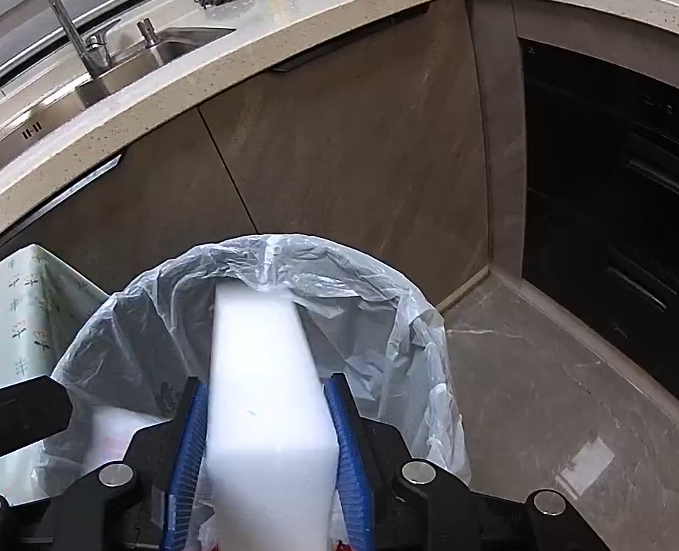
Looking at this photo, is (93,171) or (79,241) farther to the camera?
(79,241)

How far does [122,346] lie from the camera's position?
0.934ft

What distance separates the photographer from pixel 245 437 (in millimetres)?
96

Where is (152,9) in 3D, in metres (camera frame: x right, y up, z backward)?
(-0.406, 0.626, -0.829)

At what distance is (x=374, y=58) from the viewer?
23.79 inches

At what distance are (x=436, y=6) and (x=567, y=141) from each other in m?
0.316

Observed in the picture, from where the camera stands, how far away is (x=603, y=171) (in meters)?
0.649

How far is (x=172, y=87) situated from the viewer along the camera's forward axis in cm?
45.4

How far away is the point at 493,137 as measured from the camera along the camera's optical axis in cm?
83.0

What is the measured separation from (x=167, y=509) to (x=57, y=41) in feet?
3.635

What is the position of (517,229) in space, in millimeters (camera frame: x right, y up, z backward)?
(408, 103, -952)

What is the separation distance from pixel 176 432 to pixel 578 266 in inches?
36.51

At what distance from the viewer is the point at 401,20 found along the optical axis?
0.589 meters

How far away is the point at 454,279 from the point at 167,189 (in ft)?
2.358

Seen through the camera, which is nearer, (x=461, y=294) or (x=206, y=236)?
(x=206, y=236)

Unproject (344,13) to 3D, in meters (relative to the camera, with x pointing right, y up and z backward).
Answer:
(0.020, 0.353, -0.526)

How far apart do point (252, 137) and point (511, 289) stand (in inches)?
31.81

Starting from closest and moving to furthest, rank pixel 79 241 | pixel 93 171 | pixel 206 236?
pixel 93 171 < pixel 79 241 < pixel 206 236

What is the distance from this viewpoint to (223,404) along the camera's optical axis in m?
0.107

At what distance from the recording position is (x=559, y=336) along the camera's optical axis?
38.62 inches

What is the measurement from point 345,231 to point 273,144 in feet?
0.714

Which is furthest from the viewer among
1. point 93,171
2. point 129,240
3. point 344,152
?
point 344,152

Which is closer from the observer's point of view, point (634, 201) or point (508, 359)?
point (634, 201)
